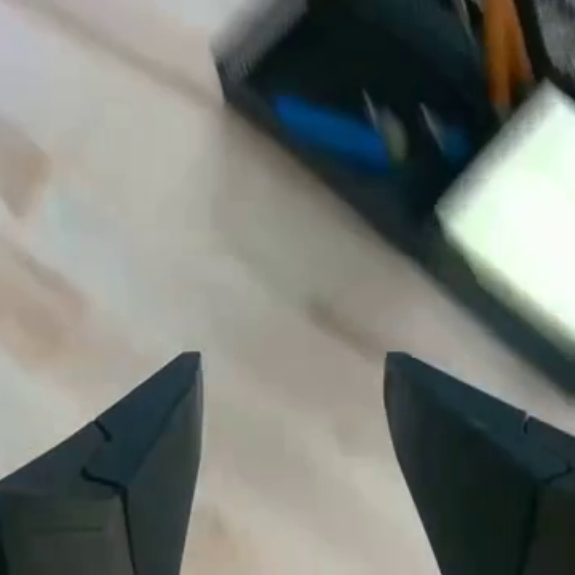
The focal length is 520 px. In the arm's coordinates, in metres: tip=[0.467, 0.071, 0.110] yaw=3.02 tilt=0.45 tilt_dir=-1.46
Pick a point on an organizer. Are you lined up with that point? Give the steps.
Organizer: at (325, 50)
Going straight down, the gripper lands at: (309, 353)
Gap right in the picture: about 0.007 m
Gap up in the picture: about 0.132 m
Picture right, in the arm's axes = (cos(yaw), sin(yaw)) = (cos(3.02), sin(3.02)) = (-0.993, 0.121)
Picture up, in the arm's axes = (-sin(yaw), cos(yaw)) = (-0.121, -0.993)
Move = gap right * picture right + gap up * picture up = 0.007 * (-0.993, 0.121) + 0.132 * (-0.121, -0.993) = (-0.023, -0.130) m
New position = tip + move = (0.467, 0.071) + (-0.023, -0.130) = (0.444, -0.059) m
Distance to move = sqrt((-0.023)^2 + (-0.130)^2) = 0.132 m
Lined up (within 0.02 m)? 0.132 >= 0.02, so no
